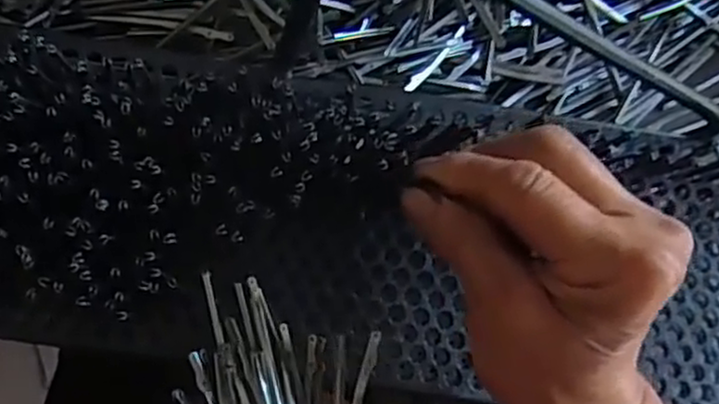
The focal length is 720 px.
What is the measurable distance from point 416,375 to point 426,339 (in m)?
0.018

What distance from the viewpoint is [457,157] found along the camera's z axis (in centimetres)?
26.6

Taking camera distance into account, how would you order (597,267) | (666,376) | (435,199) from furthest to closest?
(666,376) → (435,199) → (597,267)

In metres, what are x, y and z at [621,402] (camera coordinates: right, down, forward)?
(0.091, 0.072, 0.275)

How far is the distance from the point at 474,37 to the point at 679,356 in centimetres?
20.2

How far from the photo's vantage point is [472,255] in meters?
0.267

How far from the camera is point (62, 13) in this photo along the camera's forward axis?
382 mm

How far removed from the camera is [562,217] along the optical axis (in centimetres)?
24.6

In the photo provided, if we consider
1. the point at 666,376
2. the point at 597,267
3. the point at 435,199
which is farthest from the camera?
the point at 666,376

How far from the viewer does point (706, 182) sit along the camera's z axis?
398mm

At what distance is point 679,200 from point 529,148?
0.166 metres

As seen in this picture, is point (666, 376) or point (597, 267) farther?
point (666, 376)

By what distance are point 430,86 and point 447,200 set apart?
17.2 cm

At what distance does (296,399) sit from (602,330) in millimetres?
125

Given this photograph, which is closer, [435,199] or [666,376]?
[435,199]

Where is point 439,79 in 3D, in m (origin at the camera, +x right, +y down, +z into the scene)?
(0.043, -0.071, 0.440)

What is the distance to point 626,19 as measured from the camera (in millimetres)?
475

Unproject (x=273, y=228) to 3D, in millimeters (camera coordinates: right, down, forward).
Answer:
(-42, 13, 339)

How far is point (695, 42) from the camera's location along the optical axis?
494mm

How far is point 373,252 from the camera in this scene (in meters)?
0.351

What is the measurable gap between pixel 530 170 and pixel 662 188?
0.571 feet

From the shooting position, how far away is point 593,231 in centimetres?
24.3
